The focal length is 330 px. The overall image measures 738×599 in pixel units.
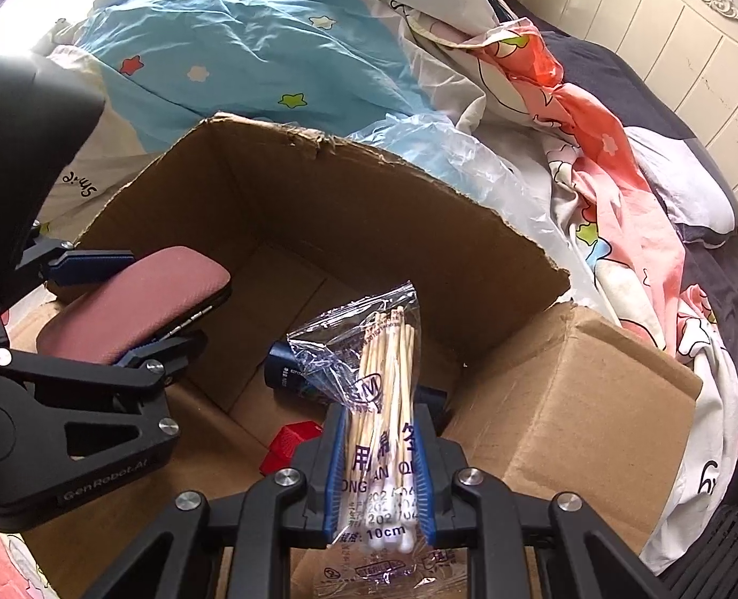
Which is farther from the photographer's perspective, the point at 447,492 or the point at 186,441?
the point at 186,441

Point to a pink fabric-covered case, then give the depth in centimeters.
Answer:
[141,297], 12.7 centimeters

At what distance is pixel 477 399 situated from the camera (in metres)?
0.191

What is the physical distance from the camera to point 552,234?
24.0 centimetres

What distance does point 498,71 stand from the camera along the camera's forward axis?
1.057ft

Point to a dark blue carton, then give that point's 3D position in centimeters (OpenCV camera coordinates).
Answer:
(283, 370), at (-6.3, 5.1, 23.2)

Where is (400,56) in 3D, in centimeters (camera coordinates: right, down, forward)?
(3.7, -31.6, 33.7)

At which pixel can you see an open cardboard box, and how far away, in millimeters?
(355, 191), 179 millimeters

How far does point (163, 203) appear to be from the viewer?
0.619 feet

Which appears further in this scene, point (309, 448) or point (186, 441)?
point (186, 441)

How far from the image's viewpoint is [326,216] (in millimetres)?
219

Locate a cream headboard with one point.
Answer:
(724, 89)

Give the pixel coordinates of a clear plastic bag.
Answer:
[446,158]

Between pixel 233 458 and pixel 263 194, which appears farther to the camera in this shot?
pixel 263 194

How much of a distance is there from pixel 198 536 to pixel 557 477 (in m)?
0.112

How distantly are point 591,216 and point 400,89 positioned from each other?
27.4cm

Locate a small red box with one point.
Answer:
(291,442)

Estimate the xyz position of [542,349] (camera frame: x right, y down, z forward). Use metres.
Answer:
(0.079, 0.022, 0.134)

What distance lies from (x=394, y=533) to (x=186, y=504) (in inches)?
2.69

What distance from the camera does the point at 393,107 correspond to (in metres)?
0.356

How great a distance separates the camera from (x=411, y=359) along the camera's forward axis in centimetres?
13.2

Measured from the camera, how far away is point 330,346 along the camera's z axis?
0.462 feet

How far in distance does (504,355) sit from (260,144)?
20.0 centimetres
